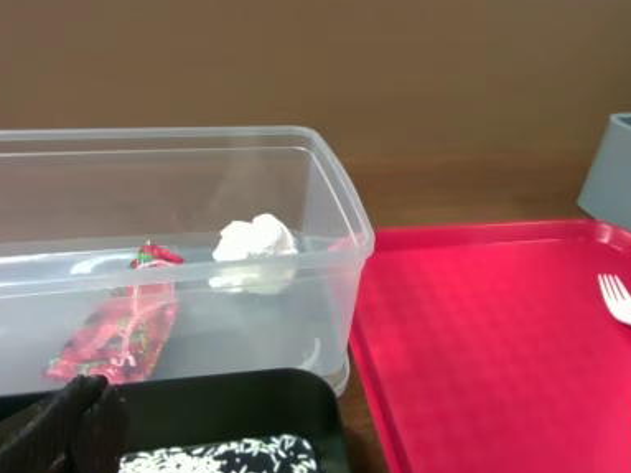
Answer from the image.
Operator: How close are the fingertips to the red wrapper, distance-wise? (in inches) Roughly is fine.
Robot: ~8 inches
